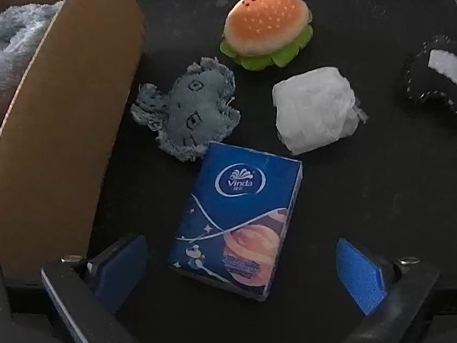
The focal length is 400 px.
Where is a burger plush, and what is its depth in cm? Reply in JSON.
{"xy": [268, 27], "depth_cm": 21.3}
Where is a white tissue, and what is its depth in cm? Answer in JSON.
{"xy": [318, 111], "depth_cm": 18.7}
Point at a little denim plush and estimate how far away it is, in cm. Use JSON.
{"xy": [197, 113], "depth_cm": 20.5}
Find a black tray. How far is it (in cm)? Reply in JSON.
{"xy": [439, 192], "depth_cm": 17.9}
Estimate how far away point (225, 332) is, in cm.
16.3
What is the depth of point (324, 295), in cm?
16.5
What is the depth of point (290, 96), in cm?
19.4
